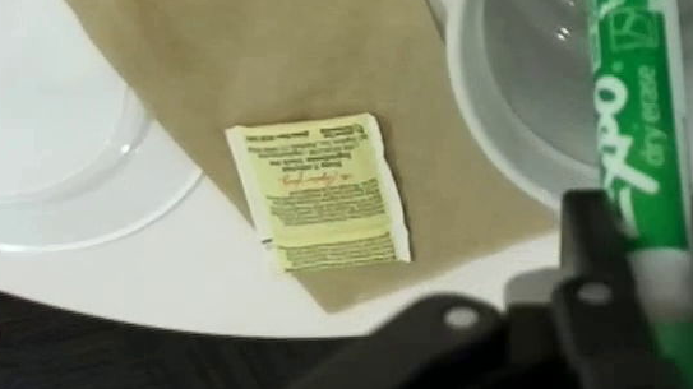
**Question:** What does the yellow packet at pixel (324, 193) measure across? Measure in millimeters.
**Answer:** 56 millimeters.

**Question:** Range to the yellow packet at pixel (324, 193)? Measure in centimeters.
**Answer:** 34.1 centimeters.

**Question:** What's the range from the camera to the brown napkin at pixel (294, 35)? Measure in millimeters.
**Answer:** 312 millimeters.

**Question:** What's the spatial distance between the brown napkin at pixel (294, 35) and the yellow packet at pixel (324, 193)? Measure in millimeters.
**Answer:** 62 millimeters.

